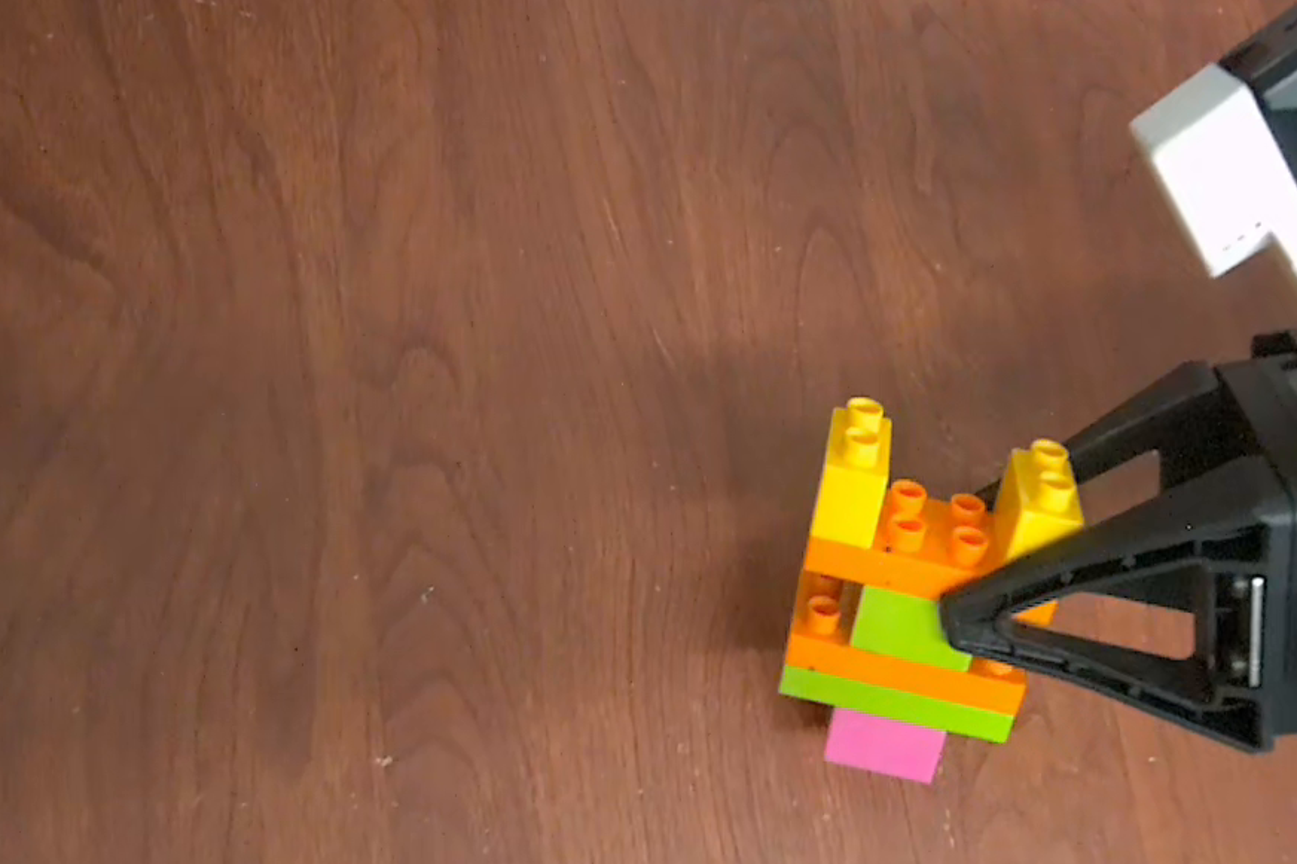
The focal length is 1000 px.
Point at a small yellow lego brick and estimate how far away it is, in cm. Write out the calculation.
Location: (855, 464)
Opposite edges: (842, 542), (869, 399)
Apparent span = sqrt((869 - 842)^2 + (542 - 399)^2) = 146 px
Real span: about 3.7 cm
Distance from the camera = focal length * real span / apparent span = 1000 * 3.7 / 146 = 25.3 cm
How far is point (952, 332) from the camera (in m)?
0.357
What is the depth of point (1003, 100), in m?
0.391
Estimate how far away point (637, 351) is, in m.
0.317
